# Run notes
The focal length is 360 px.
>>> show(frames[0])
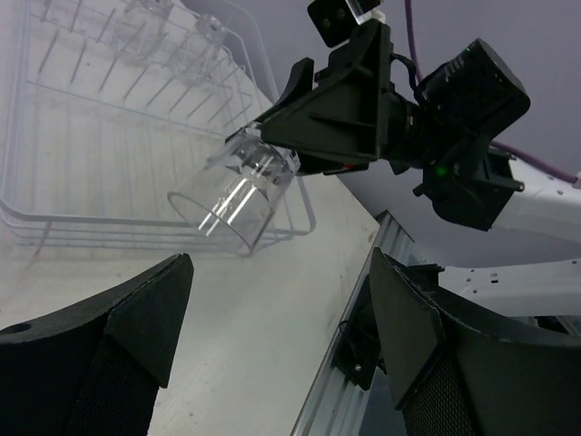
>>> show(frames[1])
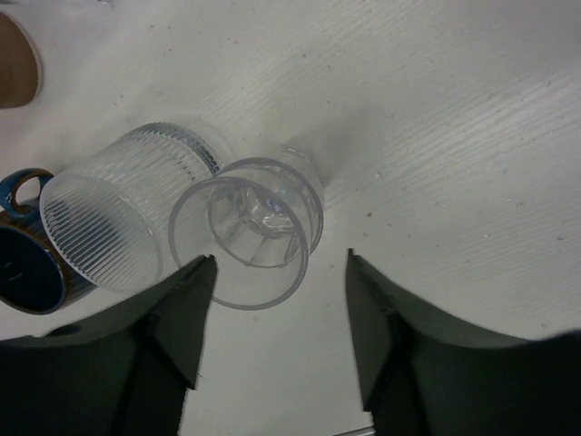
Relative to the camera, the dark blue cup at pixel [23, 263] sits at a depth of 26.6 cm.
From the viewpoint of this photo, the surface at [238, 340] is 32.0 cm away.
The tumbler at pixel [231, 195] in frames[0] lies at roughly 20.7 cm from the camera.
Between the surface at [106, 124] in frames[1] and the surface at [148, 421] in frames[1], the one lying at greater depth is the surface at [106, 124] in frames[1].
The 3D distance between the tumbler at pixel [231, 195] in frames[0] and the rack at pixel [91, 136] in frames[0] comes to 31.6 cm.
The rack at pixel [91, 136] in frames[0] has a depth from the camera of 42.5 cm.
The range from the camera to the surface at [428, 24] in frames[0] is 56.8 cm.
